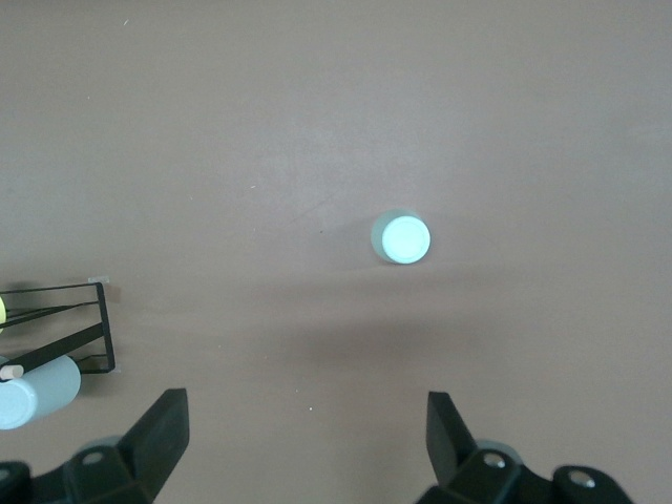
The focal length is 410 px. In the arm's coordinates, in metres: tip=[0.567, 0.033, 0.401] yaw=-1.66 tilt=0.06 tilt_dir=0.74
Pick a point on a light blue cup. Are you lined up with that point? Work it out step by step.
Light blue cup: at (32, 396)
Going straight down, the gripper lands at: (341, 274)
Gap right in the image ≈ -0.332 m
Gap up in the image ≈ -0.112 m
Image right, in the arm's axes = (cos(yaw), sin(yaw)) = (cos(-1.66), sin(-1.66)) = (-0.089, -0.996)
Image up, in the arm's axes = (-sin(yaw), cos(yaw)) = (0.996, -0.089)
Move = gap right · image right + gap up · image up = -0.332 · (-0.089, -0.996) + (-0.112) · (0.996, -0.089) = (-0.082, 0.341) m
New position = tip + move = (0.567, 0.033) + (-0.082, 0.341) = (0.485, 0.374) m
Distance to move = √((-0.082)² + 0.341²) = 0.351 m
Lined up (within 0.02 m)? 0.351 ≥ 0.02, so no
